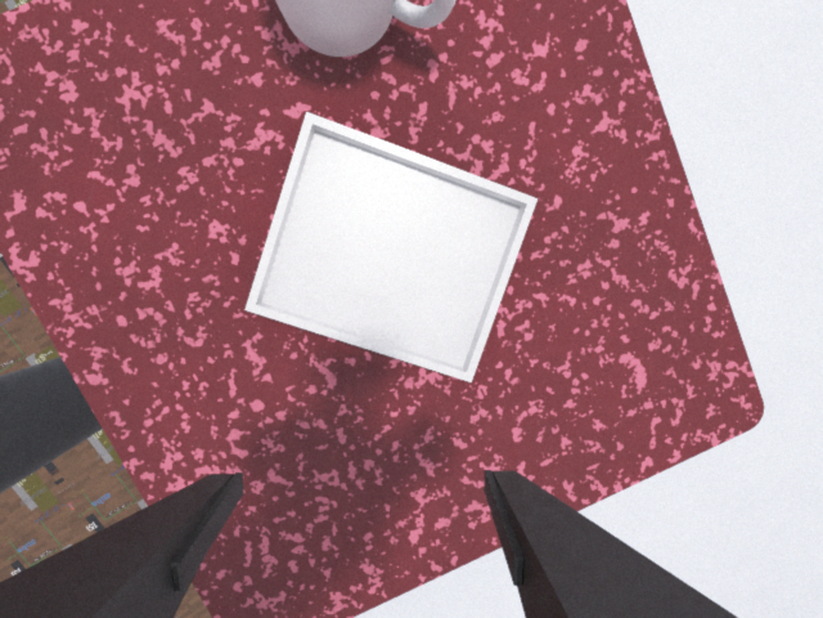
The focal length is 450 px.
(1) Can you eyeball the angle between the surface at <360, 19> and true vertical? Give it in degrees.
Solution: ~2 degrees
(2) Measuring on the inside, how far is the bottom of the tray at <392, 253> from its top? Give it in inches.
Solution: ~0.5 inches
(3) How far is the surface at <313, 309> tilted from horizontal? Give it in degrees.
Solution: ~1 degree
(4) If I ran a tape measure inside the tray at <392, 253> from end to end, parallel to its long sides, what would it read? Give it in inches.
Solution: ~5.2 inches
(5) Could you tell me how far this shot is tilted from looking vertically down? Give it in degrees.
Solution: ~8 degrees
